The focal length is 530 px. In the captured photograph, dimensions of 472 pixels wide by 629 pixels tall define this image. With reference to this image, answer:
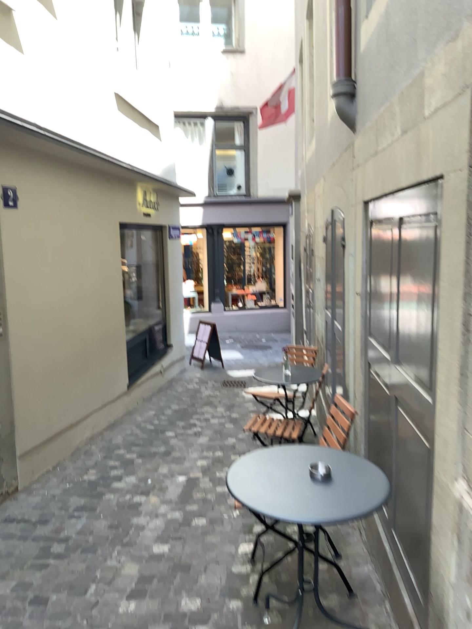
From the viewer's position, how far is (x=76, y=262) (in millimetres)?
4781

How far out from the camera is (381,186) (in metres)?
2.31

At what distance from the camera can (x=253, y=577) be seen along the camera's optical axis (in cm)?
262

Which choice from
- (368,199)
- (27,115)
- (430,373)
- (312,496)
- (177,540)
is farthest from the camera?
(27,115)

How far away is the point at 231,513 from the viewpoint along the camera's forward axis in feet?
11.1

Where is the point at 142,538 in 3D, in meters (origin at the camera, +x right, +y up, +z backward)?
(-0.56, -1.33, -3.10)

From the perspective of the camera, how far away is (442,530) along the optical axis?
150 centimetres

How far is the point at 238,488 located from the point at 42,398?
8.90 ft

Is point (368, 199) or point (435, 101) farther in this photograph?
point (368, 199)

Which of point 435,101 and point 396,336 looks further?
point 396,336

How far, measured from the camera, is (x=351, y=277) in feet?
10.2

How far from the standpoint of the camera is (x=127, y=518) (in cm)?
336

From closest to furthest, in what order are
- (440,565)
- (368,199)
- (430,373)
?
(440,565) → (430,373) → (368,199)

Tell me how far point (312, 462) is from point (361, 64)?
1.99 meters

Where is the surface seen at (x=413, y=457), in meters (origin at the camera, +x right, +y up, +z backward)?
(0.65, -0.53, -1.94)

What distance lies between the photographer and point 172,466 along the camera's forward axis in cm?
430

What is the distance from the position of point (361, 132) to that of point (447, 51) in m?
1.31

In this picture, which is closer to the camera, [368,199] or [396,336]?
[396,336]

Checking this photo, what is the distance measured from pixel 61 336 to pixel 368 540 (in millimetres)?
2915

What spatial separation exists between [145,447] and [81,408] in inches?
27.1

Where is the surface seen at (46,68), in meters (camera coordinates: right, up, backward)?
(-1.53, 1.96, -4.23)

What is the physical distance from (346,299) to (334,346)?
1402 mm

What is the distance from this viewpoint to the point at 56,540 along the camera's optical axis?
307 centimetres
